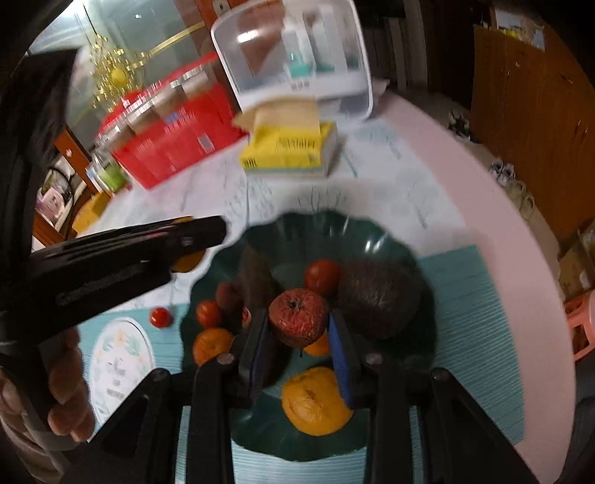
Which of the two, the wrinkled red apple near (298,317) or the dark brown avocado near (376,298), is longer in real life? The dark brown avocado
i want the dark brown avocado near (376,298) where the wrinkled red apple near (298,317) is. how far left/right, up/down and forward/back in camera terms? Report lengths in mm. Left: 51 millimetres; down: 2 millimetres; back: 36 millimetres
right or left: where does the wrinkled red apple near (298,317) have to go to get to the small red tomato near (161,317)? Left
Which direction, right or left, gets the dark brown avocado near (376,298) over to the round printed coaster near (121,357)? Left
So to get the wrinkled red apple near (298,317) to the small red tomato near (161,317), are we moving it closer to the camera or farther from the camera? Farther
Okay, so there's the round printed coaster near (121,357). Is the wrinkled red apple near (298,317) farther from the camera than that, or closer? Closer
